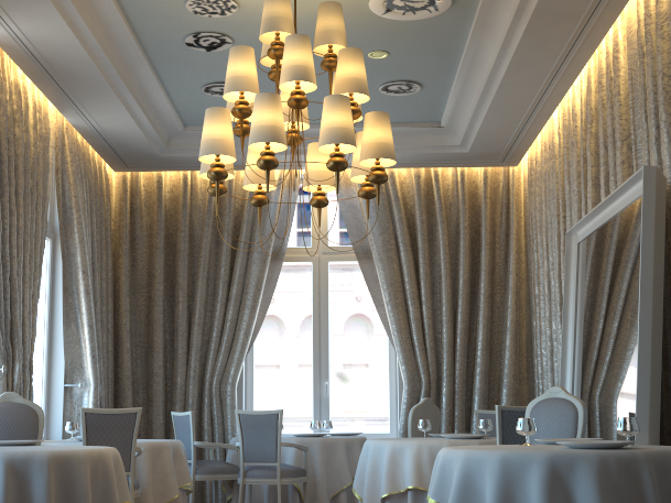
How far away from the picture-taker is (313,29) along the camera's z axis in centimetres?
841

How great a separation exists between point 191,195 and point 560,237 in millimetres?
4586

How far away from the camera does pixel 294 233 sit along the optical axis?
18.9 metres

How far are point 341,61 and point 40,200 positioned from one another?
3.64 metres

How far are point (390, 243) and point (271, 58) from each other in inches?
203

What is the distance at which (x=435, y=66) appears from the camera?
9328 millimetres

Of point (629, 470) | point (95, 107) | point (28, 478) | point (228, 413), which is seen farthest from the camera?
point (228, 413)

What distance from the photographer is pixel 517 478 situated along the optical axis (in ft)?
16.8

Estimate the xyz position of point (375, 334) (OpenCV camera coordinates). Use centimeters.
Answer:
(75, 157, 1854)

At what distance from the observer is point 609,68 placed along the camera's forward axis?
27.0 ft

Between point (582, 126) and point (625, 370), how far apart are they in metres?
3.10

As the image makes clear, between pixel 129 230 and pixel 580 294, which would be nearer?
pixel 580 294

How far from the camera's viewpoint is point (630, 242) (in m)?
6.87

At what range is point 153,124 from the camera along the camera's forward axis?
34.4 ft

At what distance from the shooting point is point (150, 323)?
1166 cm

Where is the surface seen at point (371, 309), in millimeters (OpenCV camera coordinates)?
(692, 1114, 18626)

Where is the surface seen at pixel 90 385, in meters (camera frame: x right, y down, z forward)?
(-2.61, 1.44, 10.36)

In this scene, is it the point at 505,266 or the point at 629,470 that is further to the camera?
the point at 505,266

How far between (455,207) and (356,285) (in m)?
6.79

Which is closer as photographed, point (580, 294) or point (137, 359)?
point (580, 294)

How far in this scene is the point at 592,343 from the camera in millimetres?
7730

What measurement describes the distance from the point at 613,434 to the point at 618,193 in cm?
172

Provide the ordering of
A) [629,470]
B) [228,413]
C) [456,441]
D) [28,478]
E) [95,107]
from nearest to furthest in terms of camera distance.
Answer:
[629,470], [28,478], [456,441], [95,107], [228,413]
